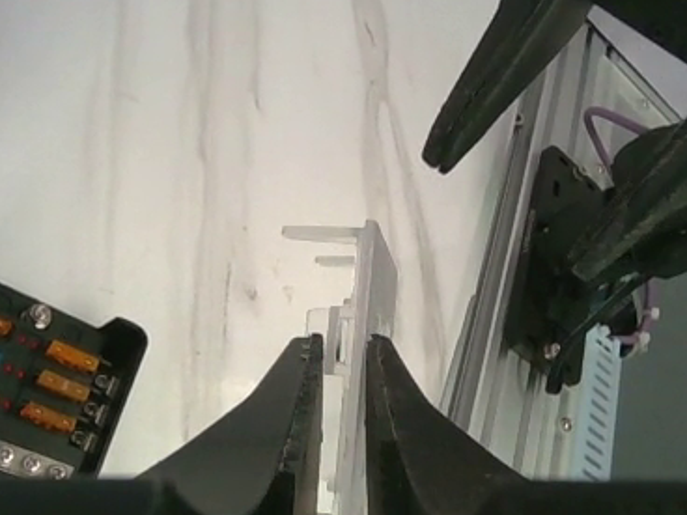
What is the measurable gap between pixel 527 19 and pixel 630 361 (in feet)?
1.580

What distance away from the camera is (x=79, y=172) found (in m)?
0.348

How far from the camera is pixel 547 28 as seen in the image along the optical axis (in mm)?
154

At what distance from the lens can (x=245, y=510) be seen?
2.52 inches

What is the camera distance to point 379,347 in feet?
0.446

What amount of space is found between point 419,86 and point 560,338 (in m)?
0.206

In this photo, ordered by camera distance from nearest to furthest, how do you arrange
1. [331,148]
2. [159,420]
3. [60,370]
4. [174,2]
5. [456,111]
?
[456,111] → [60,370] → [159,420] → [174,2] → [331,148]

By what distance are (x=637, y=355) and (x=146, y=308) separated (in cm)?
40.6

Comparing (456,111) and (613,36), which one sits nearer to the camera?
(456,111)

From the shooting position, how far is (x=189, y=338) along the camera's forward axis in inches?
13.87

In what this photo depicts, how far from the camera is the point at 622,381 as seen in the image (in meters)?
0.554

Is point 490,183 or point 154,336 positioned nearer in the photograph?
point 154,336

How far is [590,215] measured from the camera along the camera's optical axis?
555mm

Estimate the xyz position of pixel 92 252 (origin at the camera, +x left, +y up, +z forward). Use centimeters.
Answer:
(11.6, 0.2, 33.7)

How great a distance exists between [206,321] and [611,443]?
1.054 ft

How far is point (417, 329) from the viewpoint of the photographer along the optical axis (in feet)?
1.465

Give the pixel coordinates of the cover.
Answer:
[374,297]

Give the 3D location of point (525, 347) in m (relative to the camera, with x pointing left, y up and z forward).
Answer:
(-0.122, -0.061, 0.491)
